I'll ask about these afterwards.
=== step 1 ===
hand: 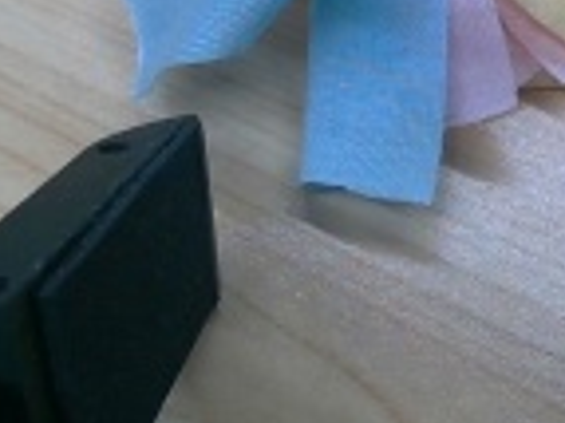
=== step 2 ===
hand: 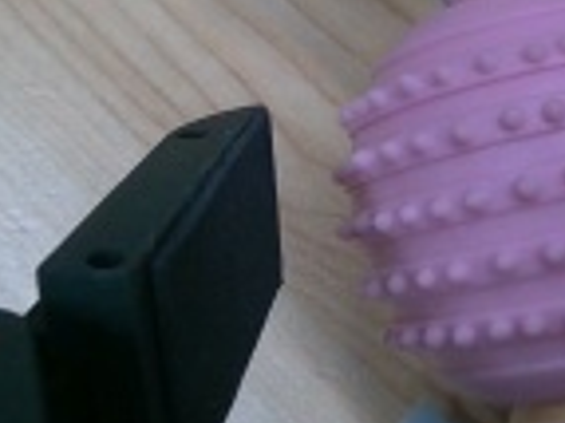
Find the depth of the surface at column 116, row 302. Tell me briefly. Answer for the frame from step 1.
2.9 in.
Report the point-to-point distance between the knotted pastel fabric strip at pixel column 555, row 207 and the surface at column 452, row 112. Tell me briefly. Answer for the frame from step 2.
Straight line: 0.5 in.
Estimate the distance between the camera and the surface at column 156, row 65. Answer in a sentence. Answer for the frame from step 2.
The camera is 6.2 in from the surface at column 156, row 65.
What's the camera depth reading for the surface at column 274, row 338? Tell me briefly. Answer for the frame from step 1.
4.1 in.
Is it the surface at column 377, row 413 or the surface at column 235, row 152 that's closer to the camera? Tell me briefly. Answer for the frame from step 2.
The nearer one is the surface at column 235, row 152.
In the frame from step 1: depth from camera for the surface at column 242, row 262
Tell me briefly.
Estimated at 4.2 in.
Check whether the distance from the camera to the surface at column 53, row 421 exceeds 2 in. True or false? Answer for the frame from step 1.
true
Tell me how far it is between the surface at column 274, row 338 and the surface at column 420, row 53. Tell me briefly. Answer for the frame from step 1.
About 1.5 in, straight-line.
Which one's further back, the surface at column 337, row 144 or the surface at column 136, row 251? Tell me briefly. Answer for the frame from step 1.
The surface at column 337, row 144 is further.
